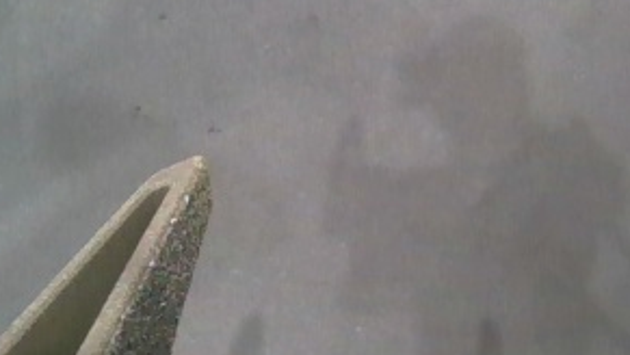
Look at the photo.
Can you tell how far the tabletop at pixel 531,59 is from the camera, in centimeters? 32.6
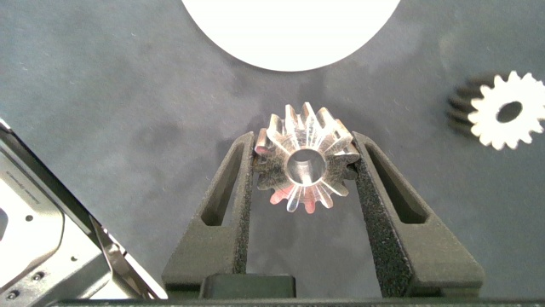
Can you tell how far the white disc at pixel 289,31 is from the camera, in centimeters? 16.7
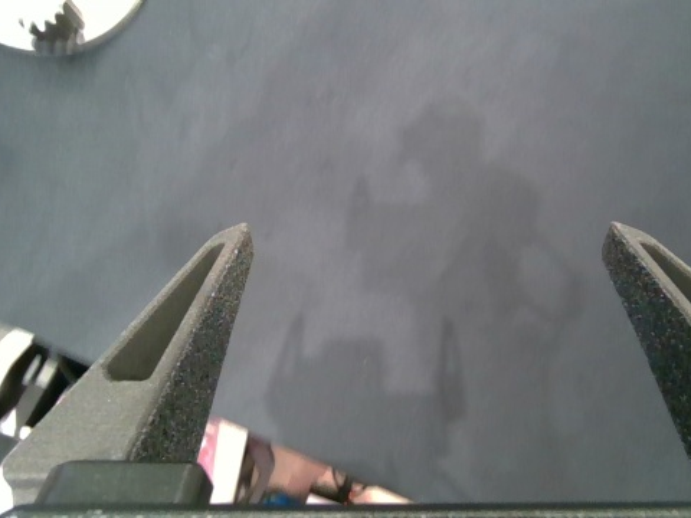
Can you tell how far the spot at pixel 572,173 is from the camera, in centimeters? 33.2
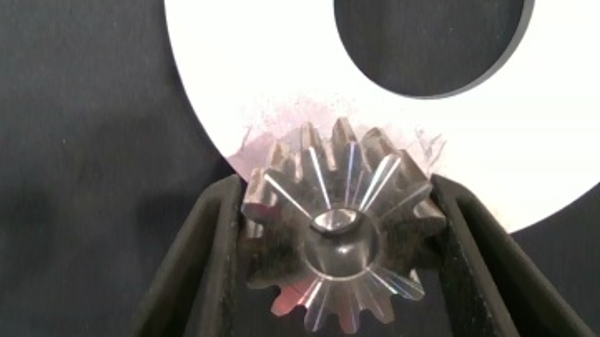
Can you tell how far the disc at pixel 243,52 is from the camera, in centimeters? 14.9
